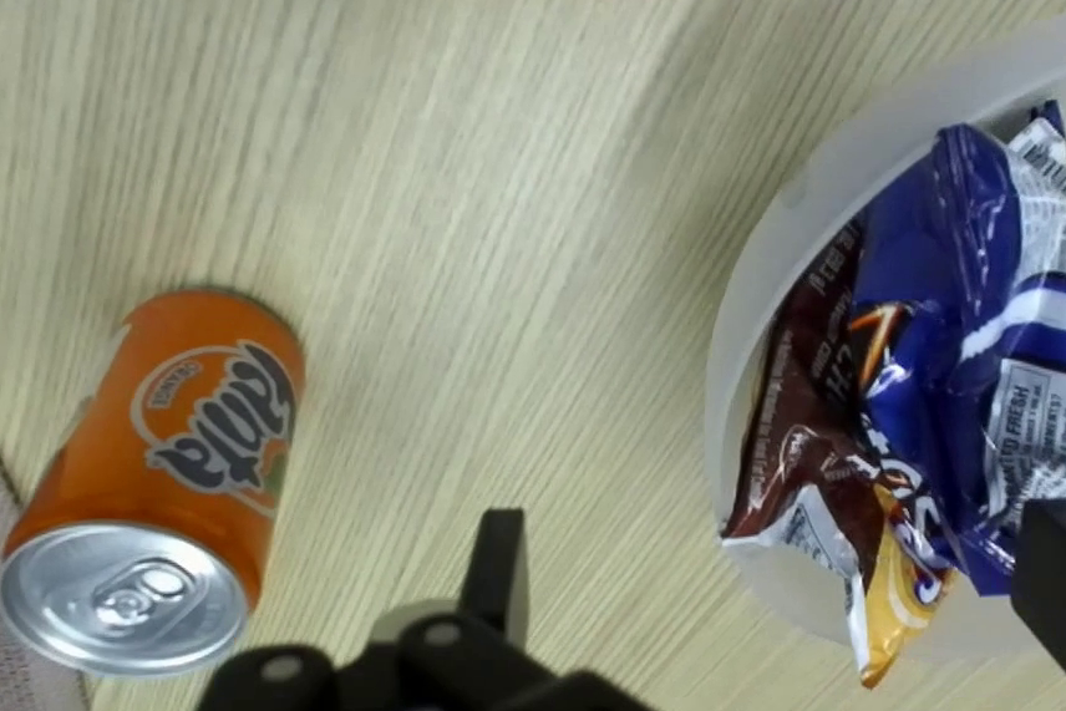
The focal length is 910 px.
depth of the orange Fanta can: 21.9 centimetres
true width of the orange Fanta can: 5.5 centimetres
Euclidean the yellow bag at 899,603–the orange Fanta can at 181,448: 19.9 centimetres
depth at the brown bag at 806,462: 24.6 centimetres
length estimate for the orange Fanta can: 11.4 centimetres
